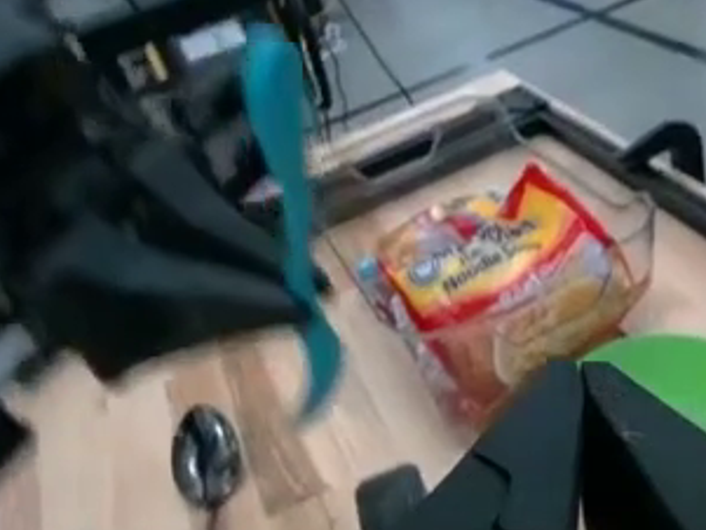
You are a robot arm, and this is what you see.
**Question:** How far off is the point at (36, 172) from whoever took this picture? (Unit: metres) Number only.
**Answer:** 0.276

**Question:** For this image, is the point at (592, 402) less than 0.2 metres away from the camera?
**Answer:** Yes

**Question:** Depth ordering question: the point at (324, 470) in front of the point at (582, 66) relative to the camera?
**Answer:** Yes

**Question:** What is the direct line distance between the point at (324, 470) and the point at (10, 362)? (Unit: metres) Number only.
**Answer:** 0.265

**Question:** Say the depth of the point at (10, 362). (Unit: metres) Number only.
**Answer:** 0.258

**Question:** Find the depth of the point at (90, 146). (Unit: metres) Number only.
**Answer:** 0.288

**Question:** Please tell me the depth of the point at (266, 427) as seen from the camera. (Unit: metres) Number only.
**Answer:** 0.538

